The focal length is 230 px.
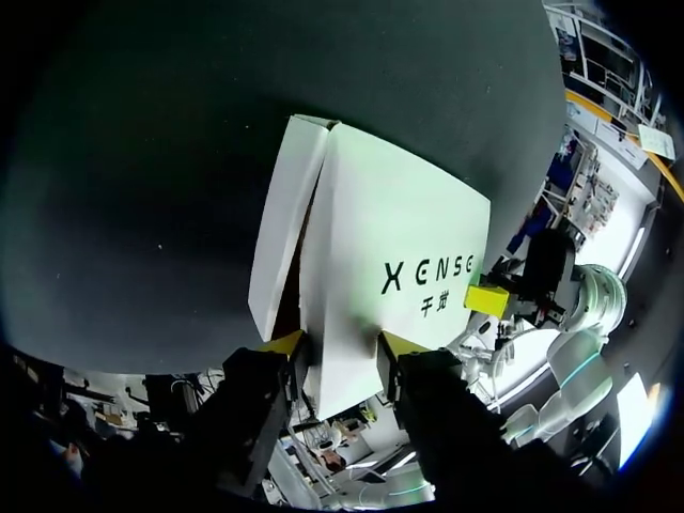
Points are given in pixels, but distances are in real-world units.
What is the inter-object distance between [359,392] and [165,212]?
153 millimetres

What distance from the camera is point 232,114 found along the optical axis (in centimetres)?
8.6

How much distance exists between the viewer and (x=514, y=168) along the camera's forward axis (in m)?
0.27

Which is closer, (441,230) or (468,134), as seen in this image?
(441,230)

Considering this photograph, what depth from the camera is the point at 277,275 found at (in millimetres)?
107

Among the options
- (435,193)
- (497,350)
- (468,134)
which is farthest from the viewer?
(497,350)

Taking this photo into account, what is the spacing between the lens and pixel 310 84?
94 millimetres

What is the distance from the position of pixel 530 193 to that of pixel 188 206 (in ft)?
2.10

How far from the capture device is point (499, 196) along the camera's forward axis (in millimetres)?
293

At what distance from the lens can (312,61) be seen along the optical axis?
8.5 cm

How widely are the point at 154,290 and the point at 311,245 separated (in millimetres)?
125

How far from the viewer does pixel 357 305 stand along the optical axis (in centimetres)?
10.1

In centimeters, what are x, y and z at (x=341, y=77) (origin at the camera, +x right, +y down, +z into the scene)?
(-0.1, -9.6, 9.8)

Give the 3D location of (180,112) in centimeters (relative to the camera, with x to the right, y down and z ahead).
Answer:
(-7.7, -6.5, 7.0)

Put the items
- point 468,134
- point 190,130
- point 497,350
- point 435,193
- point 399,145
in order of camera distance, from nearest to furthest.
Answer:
point 190,130 → point 435,193 → point 399,145 → point 468,134 → point 497,350

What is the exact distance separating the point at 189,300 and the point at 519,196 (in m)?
0.56

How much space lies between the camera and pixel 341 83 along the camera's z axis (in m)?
0.10

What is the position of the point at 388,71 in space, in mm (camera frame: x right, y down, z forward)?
(28, -111, 105)

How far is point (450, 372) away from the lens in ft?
0.20

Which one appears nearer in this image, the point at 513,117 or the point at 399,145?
the point at 399,145

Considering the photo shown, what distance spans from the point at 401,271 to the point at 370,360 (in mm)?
52

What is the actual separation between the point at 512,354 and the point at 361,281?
2.42 m

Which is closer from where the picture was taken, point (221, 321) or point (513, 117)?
point (221, 321)
